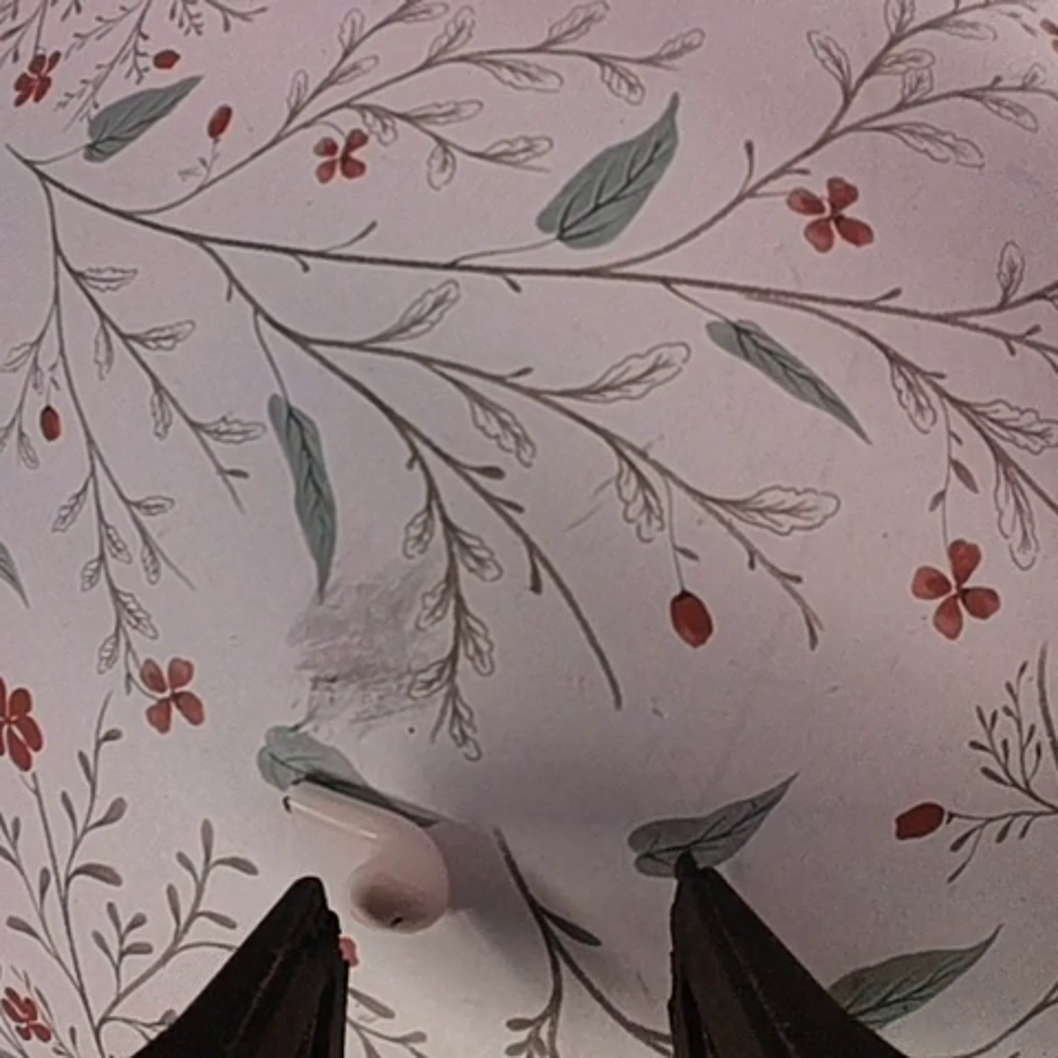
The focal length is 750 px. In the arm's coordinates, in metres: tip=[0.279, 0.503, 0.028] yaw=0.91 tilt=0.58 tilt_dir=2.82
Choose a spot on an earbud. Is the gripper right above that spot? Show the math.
Earbud: pixel (400, 882)
Where the gripper would land: (526, 869)
Offset right in the picture ≈ -0.020 m
Offset up in the picture ≈ -0.003 m
Picture right, in the arm's axes = (cos(yaw), sin(yaw)) = (cos(0.91), sin(0.91)) = (0.614, 0.790)
Picture up, in the arm's axes = (-sin(yaw), cos(yaw)) = (-0.790, 0.614)
Move = offset right × picture right + offset up × picture up = -0.020 × (0.614, 0.790) + (-0.003) × (-0.790, 0.614) = (-0.010, -0.018) m
New position = tip + move = (0.279, 0.503) + (-0.010, -0.018) = (0.269, 0.485) m
Distance to move = √((-0.010)² + (-0.018)²) = 0.021 m
Lined up (within 0.02 m)? 0.021 ≥ 0.02, so no
